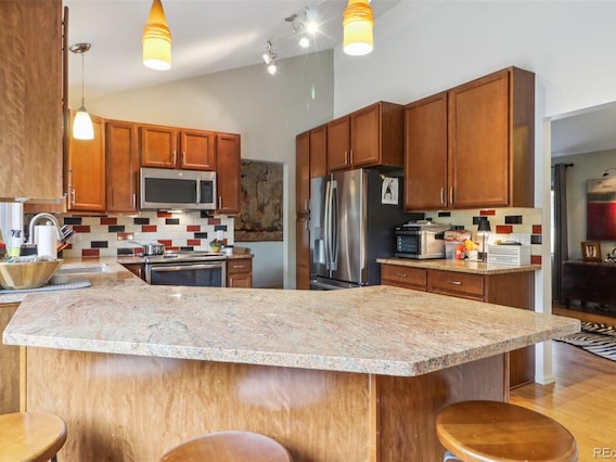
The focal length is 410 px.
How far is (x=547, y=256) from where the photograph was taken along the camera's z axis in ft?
10.2

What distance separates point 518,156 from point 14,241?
11.5ft

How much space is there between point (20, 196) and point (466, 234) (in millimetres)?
3252

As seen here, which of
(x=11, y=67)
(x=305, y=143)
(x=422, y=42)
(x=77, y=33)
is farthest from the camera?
(x=305, y=143)

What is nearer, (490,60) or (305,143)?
(490,60)

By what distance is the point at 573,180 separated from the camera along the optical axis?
6.14m

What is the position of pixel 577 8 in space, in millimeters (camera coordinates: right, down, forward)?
(1878, -1552, 2828)

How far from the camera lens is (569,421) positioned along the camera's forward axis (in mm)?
2488

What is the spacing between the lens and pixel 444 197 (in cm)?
351

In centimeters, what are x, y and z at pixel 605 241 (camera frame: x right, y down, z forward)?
(422, 15, 574)

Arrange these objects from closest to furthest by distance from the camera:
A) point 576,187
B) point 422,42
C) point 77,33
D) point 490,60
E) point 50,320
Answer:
point 50,320 → point 77,33 → point 490,60 → point 422,42 → point 576,187

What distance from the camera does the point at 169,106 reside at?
451 centimetres

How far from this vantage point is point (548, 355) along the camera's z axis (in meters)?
3.13

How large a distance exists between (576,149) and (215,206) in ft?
16.7

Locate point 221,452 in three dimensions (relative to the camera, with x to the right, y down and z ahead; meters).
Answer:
(-0.22, 0.57, 1.07)

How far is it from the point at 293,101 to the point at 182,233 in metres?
2.17

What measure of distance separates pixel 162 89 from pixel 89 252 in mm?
1874

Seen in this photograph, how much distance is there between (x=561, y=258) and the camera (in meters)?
6.10

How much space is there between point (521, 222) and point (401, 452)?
103 inches

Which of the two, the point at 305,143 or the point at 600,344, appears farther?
the point at 305,143

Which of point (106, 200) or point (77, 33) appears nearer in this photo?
point (77, 33)

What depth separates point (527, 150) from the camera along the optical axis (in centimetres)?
304

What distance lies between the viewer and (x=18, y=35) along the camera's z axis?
74.1 inches
